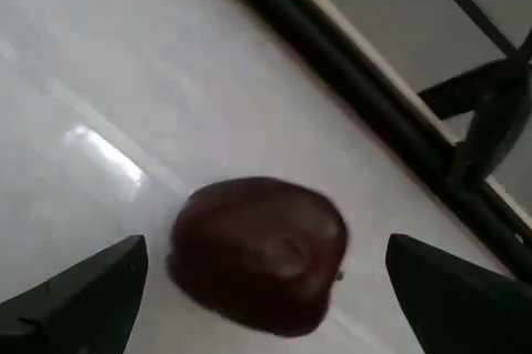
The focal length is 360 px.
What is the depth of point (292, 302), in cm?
15.2
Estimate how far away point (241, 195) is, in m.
0.165
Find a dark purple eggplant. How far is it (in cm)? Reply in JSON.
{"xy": [260, 233], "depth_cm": 15.7}
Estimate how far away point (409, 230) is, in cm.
24.6
